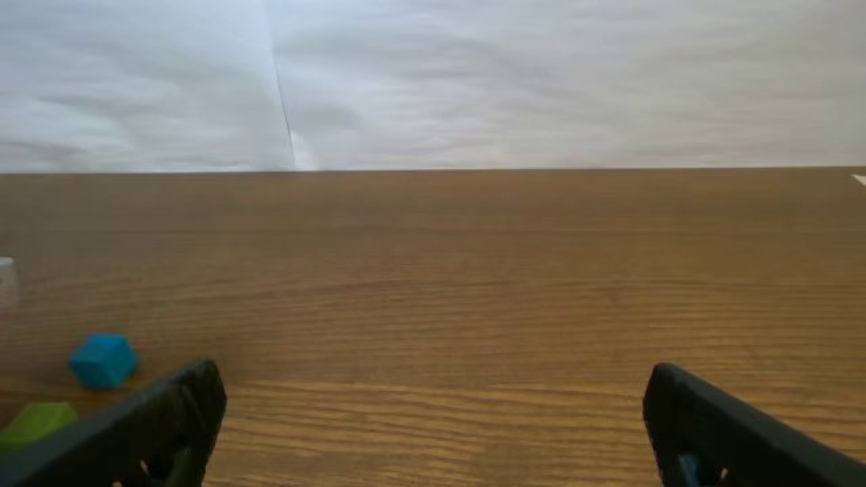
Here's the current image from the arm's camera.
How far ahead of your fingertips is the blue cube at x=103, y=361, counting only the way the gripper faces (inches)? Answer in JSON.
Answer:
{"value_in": 6.2}
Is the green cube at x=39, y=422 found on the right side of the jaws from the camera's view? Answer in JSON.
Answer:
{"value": false}
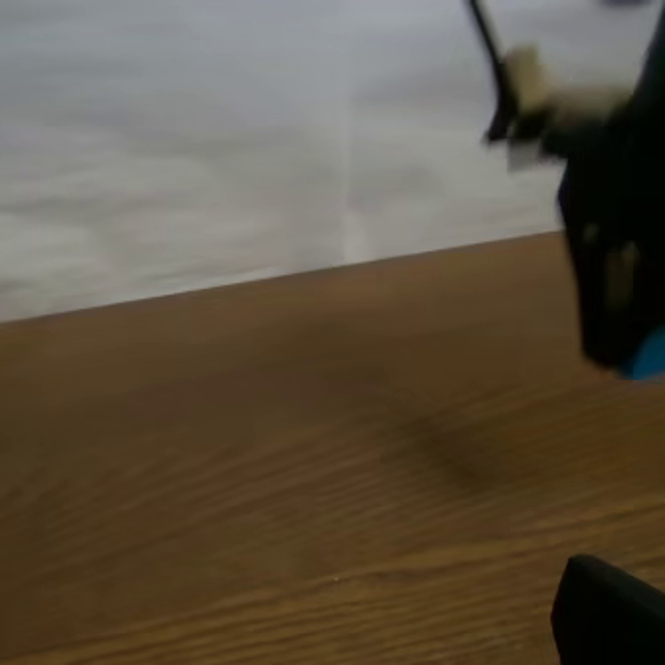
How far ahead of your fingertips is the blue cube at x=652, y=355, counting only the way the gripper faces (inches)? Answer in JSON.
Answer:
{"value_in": 6.9}
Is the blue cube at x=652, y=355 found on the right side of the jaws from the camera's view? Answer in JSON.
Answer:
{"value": true}
